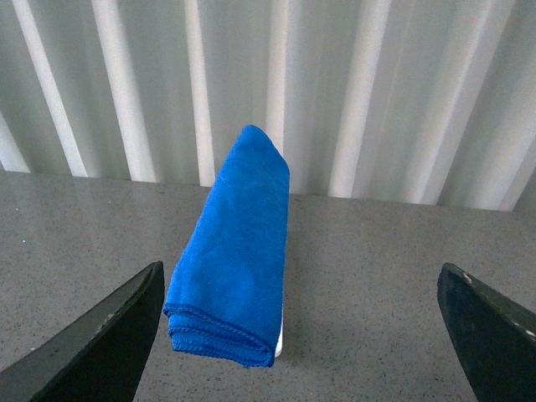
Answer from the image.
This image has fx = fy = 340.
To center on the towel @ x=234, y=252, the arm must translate left.
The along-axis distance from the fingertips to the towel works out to 0.171 metres.
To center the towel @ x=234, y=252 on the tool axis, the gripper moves 0.040 metres left and 0.124 metres down.
